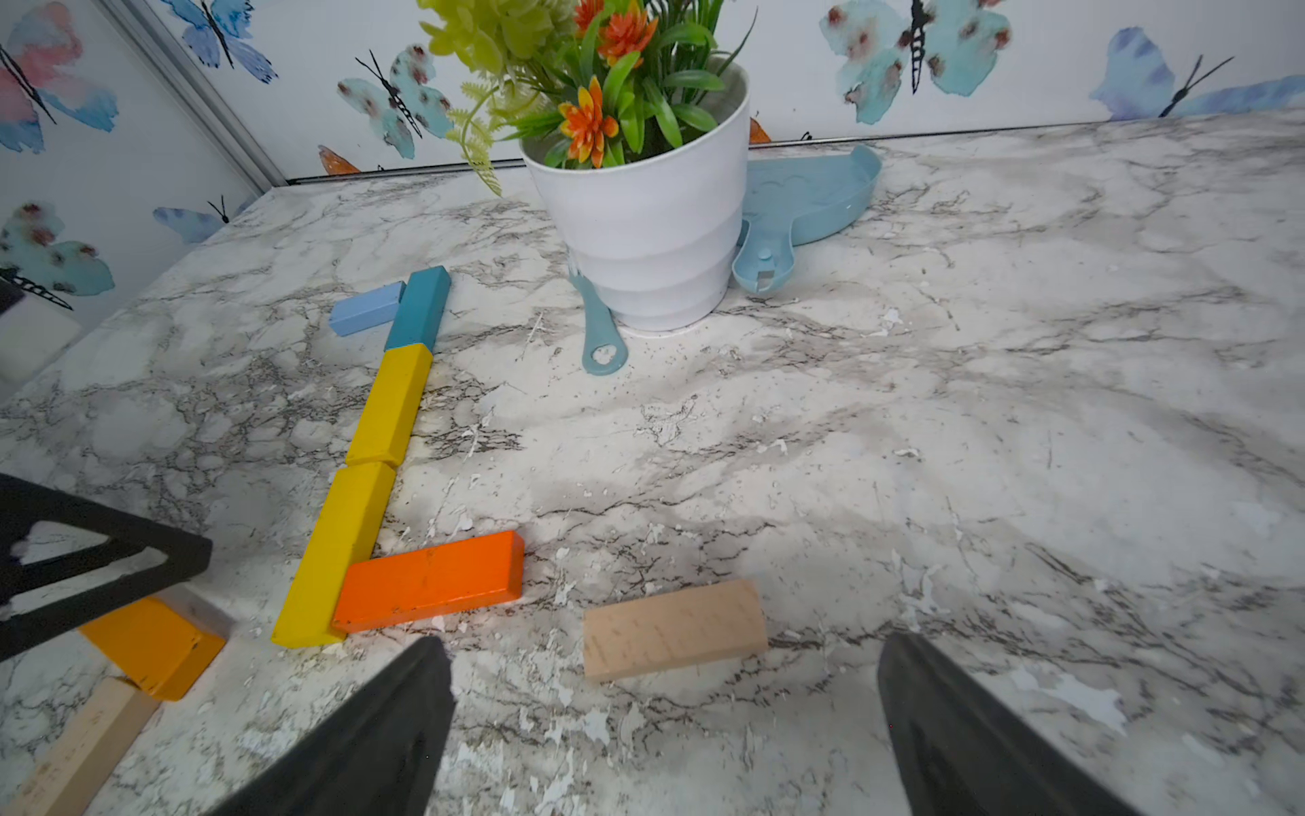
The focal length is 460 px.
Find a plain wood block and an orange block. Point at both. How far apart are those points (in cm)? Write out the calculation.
Plain wood block: at (700, 624), depth: about 18.7 cm
Orange block: at (459, 576), depth: about 21.9 cm
Gap in the image plane: about 11.3 cm
Depth gap = 21.9 - 18.7 = 3.2 cm
Distance = sqrt(gap in the image plane^2 + depth gap^2) = sqrt(11.3^2 + 3.2^2) = 11.7 cm
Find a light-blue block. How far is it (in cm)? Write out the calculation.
Position in the image: (364, 310)
Edge pixels: (329, 323), (400, 299)
Apparent span = sqrt((400 - 329)^2 + (323 - 299)^2) = 75 px
Real span: about 6.1 cm
Distance from the camera = focal length * real span / apparent span = 460 * 6.1 / 75 = 37.4 cm
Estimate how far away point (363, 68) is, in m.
0.516
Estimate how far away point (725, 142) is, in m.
0.221
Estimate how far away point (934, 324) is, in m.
0.271
